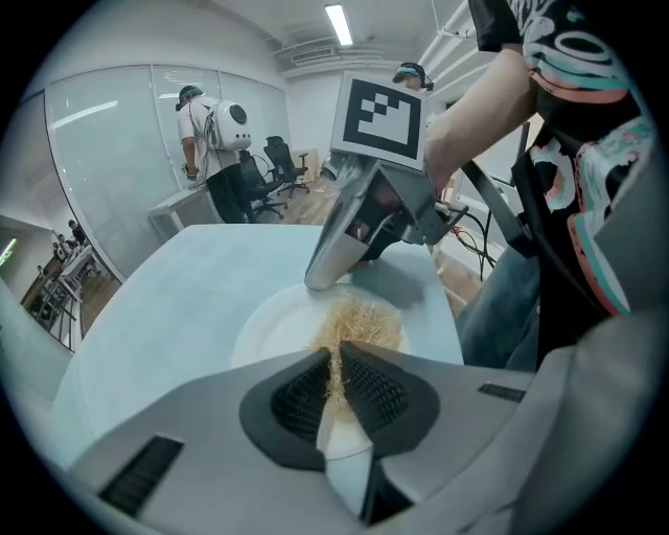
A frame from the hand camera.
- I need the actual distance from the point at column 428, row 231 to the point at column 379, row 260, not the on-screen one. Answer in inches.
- 3.3 inches
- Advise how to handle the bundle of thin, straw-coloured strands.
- Grip it gently and lift slowly.
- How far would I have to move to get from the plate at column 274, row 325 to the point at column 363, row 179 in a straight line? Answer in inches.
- 5.9 inches
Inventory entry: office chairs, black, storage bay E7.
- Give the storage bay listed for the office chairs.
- The office chairs are listed in storage bay E7.
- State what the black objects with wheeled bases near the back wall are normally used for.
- They are normally used for sitting on, such as at a desk.
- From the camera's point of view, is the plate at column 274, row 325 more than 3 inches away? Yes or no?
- yes
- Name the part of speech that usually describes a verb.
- An adverb usually describes a verb.
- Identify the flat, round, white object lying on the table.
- It is a plate.
